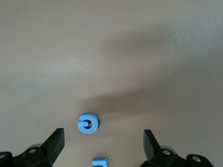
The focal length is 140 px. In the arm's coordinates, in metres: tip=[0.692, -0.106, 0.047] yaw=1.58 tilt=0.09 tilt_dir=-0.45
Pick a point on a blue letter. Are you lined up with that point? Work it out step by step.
Blue letter: pixel (87, 123)
Spot straight below the gripper: (107, 118)
Gap right in the picture ~ -0.031 m
Gap up in the picture ~ -0.005 m
Picture right, in the arm's axes = (cos(yaw), sin(yaw)) = (cos(1.58), sin(1.58)) = (-0.009, 1.000)
Picture up, in the arm's axes = (-sin(yaw), cos(yaw)) = (-1.000, -0.009)
Move = gap right * picture right + gap up * picture up = -0.031 * (-0.009, 1.000) + (-0.005) * (-1.000, -0.009) = (0.005, -0.031) m
Goal = tip + move = (0.692, -0.106) + (0.005, -0.031) = (0.697, -0.137) m
Distance to move = sqrt(0.005**2 + (-0.031)**2) = 0.031 m
Lined up (within 0.02 m)? 0.031 >= 0.02, so no
